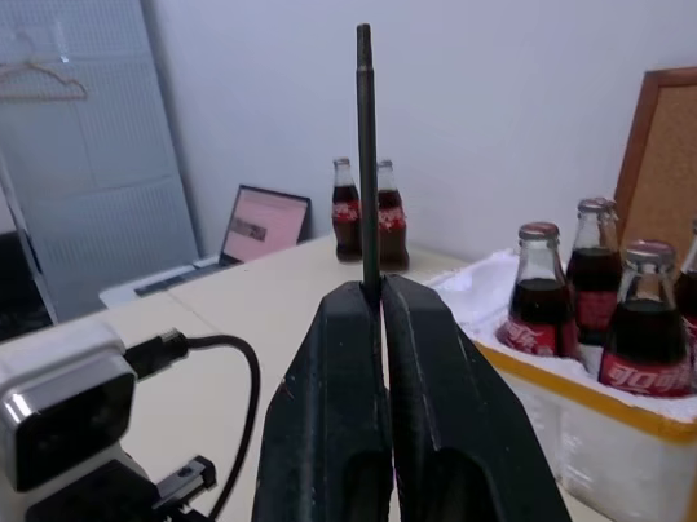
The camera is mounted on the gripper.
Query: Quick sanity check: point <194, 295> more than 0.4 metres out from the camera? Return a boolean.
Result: True
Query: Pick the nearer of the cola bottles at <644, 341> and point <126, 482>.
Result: Point <126, 482>.
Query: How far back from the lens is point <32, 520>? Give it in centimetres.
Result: Approximately 16.6 centimetres.
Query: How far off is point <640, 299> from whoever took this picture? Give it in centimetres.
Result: Approximately 32.3 centimetres.
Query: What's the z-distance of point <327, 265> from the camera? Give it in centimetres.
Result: Approximately 83.9 centimetres.
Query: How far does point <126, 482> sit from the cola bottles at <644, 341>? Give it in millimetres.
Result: Approximately 299 millimetres.
